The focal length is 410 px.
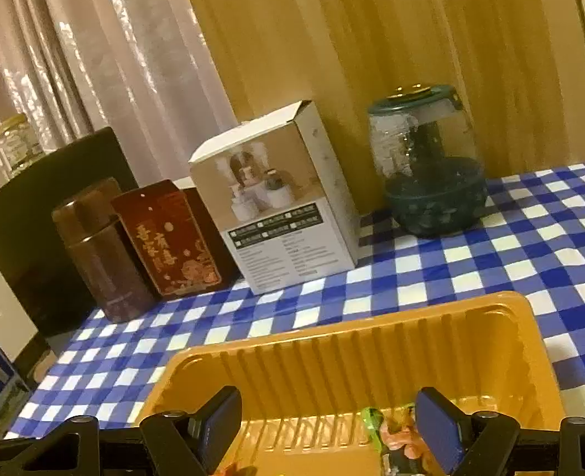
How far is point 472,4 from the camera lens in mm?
435

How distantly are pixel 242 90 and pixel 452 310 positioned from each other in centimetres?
41.3

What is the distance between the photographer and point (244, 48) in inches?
19.91

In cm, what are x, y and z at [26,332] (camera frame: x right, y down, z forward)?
(-99.1, 30.6, 127.2)

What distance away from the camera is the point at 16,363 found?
45.85 inches

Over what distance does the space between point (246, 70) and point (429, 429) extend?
50.8 cm

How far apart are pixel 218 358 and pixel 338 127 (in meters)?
0.35

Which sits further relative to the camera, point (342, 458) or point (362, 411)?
point (362, 411)

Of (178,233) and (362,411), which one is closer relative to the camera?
(362,411)

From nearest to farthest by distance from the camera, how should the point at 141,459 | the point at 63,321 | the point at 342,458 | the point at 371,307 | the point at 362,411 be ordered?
the point at 141,459
the point at 342,458
the point at 362,411
the point at 371,307
the point at 63,321

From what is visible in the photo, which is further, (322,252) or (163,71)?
(163,71)

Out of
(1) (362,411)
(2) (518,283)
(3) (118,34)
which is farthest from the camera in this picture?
(3) (118,34)

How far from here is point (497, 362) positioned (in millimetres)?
229

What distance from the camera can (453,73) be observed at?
48.1 centimetres

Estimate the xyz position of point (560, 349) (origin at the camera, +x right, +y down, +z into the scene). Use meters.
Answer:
(0.197, 0.077, 0.249)

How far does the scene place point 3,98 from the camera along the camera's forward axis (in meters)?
1.44

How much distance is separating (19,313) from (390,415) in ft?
4.87

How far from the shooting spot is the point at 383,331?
0.26 meters

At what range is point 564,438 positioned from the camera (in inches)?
2.55

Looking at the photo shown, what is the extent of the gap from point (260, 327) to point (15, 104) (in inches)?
67.85

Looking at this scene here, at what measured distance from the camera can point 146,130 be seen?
1.47m

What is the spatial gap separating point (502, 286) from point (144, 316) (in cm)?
46.8

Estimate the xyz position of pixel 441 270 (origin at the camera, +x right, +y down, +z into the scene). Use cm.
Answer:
(15.0, 3.1, 39.9)
